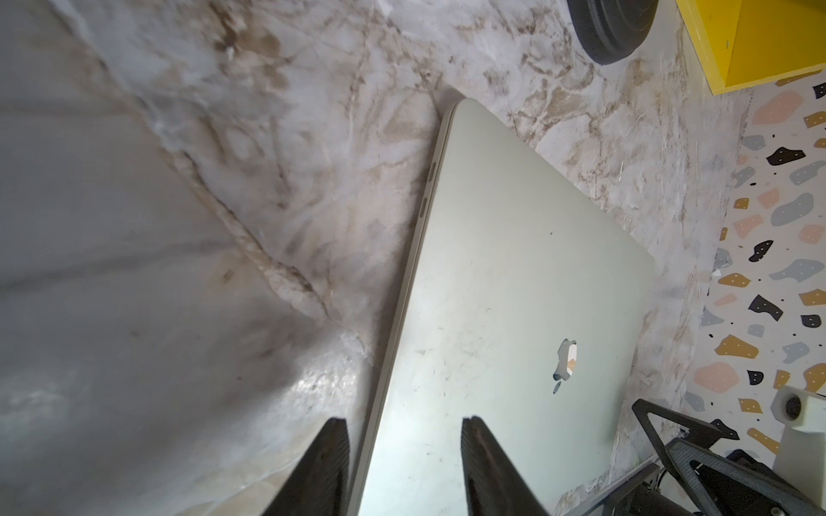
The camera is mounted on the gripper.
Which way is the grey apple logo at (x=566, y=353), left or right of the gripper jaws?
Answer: right
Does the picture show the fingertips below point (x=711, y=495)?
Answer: no
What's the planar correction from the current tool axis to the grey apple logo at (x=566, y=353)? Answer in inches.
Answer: 4.6 in right; 2.4 in down
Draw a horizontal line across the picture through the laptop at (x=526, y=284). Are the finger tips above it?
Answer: no
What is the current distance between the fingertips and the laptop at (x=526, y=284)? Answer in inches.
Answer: 4.5 in
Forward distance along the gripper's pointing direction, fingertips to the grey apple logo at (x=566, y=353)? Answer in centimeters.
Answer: 10.0 cm
